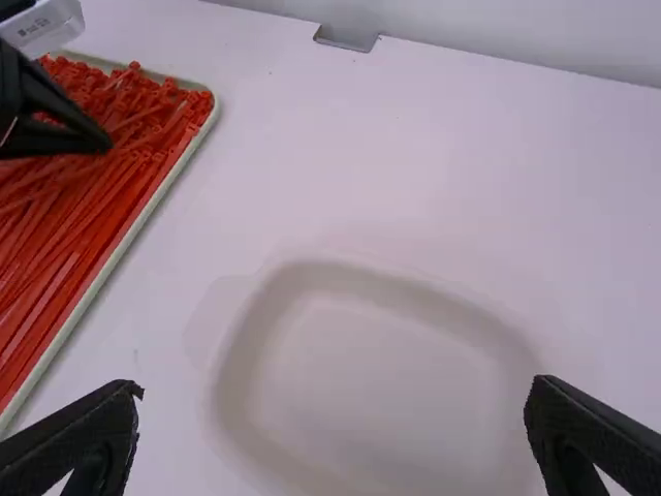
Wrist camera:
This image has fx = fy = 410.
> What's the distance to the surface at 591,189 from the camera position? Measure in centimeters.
32.1 centimeters.
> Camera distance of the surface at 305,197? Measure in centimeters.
33.7 centimeters.
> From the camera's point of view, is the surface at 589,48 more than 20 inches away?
No.
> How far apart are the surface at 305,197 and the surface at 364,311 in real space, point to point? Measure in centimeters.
11.0 centimeters.
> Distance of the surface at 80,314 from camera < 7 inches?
No.
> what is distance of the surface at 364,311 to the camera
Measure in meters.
0.288 meters.
